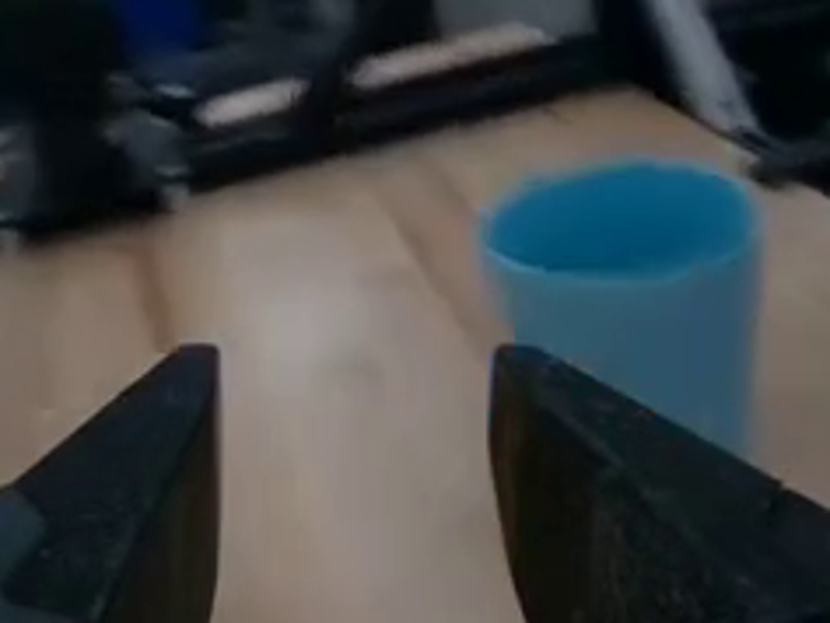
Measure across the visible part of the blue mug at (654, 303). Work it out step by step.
True size ≈ 7.7 cm
Opposite edges: (498, 291), (753, 311)
Size in pixels = sqrt((753 - 498)^2 + (311 - 291)^2) = 256 px
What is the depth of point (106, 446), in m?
0.082
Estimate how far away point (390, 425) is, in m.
0.460
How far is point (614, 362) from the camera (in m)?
0.347
